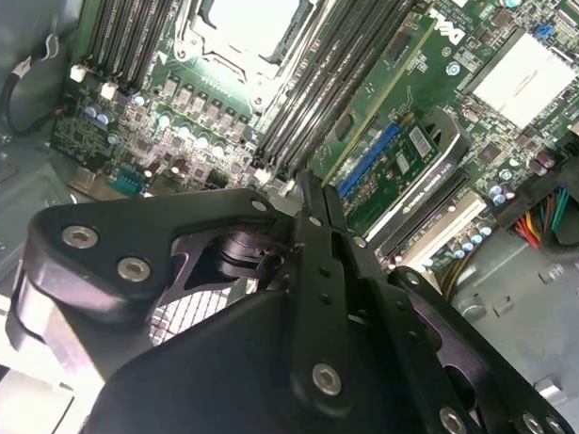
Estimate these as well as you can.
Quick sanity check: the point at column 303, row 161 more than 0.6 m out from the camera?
Nope.
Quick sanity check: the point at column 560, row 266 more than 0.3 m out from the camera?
Nope.
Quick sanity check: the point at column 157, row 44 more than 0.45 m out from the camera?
Nope.
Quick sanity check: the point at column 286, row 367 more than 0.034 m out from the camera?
Yep.
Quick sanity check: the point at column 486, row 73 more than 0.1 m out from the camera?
Yep.
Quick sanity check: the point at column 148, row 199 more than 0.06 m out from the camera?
Yep.
